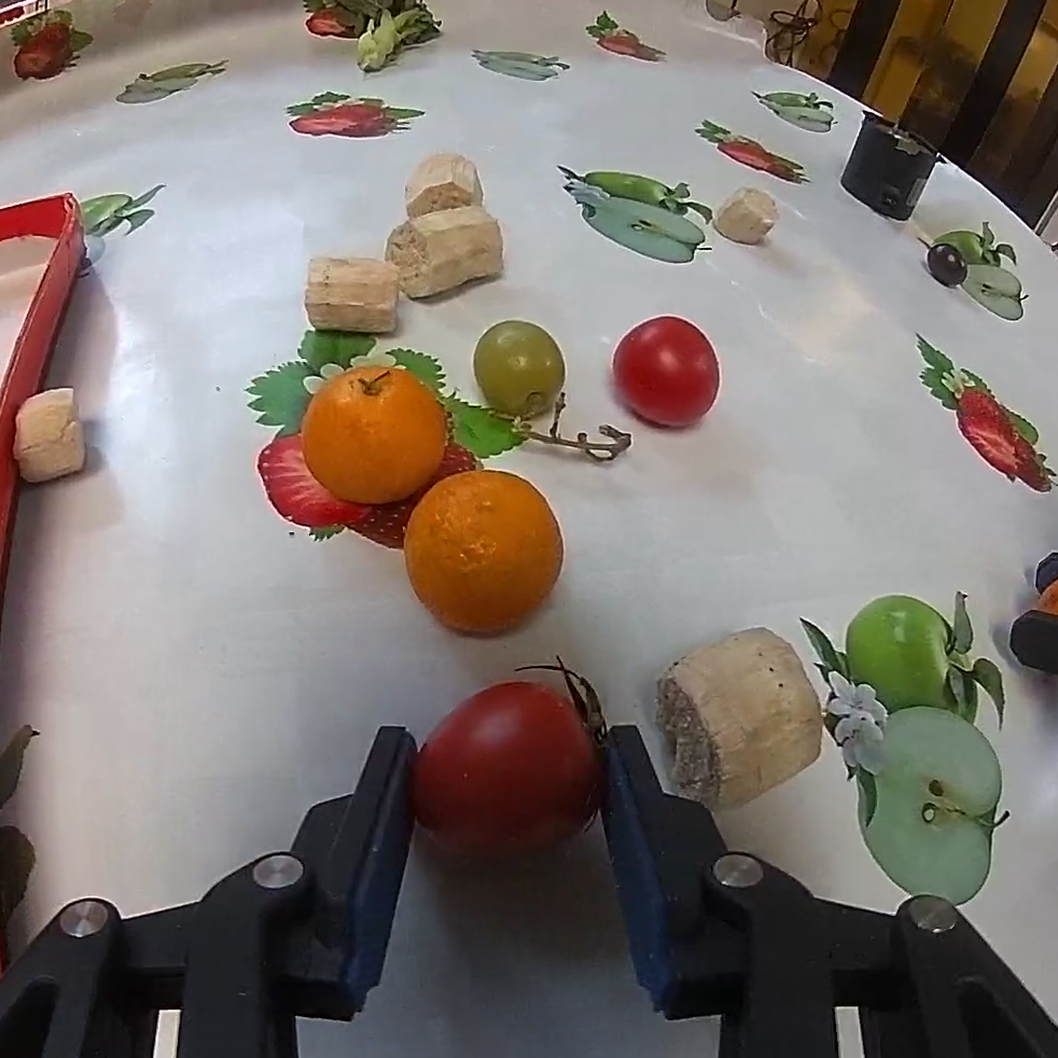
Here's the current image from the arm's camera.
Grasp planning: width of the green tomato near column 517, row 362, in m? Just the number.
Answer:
0.025
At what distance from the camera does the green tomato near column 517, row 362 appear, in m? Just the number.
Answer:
0.175
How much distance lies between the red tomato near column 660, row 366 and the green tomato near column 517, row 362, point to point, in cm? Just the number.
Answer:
4.1
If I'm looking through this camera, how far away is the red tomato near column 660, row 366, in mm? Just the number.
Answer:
179
